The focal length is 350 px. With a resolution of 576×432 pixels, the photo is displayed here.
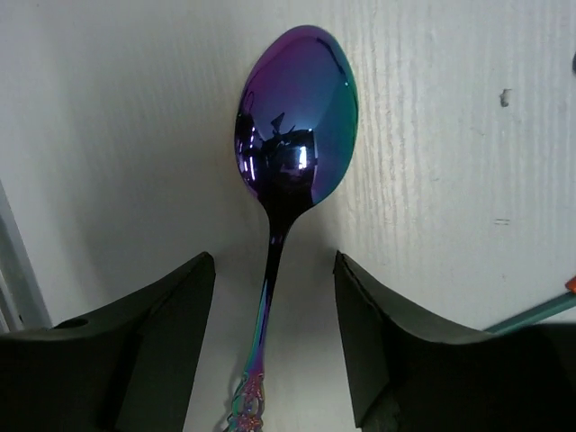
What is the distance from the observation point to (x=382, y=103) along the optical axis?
5.37 inches

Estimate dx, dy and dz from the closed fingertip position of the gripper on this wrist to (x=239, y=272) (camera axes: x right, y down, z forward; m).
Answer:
(-0.015, 0.006, 0.006)

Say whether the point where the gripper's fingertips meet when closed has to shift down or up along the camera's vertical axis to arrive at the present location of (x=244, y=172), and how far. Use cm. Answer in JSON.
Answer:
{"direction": "up", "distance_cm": 3.5}

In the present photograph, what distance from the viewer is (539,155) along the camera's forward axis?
14.3cm

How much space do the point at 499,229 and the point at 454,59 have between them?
0.073 m

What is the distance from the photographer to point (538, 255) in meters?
0.154

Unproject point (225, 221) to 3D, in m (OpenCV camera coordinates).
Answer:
(-0.027, 0.000, 0.149)

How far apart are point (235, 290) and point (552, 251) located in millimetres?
142

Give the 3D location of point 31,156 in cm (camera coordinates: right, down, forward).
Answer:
(-10.4, -2.6, 14.1)

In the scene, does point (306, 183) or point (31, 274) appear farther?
point (31, 274)

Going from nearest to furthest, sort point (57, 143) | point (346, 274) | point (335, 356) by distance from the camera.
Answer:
point (346, 274) < point (57, 143) < point (335, 356)

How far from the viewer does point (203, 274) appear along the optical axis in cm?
13.0

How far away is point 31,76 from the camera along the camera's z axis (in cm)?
13.3

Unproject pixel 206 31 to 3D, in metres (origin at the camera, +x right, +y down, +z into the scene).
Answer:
(-0.030, -0.070, 0.129)

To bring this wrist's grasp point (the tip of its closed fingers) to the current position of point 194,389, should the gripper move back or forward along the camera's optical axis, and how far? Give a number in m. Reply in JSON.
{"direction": "forward", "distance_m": 0.024}

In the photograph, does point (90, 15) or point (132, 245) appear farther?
point (132, 245)

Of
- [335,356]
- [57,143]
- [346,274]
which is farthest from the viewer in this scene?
[335,356]

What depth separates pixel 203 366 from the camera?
0.169 m

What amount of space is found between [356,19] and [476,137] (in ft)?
0.216

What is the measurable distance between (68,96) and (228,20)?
2.69 inches

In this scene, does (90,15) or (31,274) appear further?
(31,274)

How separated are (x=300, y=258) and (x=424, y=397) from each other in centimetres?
9.8

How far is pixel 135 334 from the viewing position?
7.3 centimetres

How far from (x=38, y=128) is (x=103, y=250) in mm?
55

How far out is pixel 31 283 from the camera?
0.515 ft

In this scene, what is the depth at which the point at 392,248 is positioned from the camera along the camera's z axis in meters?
0.153

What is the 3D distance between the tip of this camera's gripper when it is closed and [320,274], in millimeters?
23
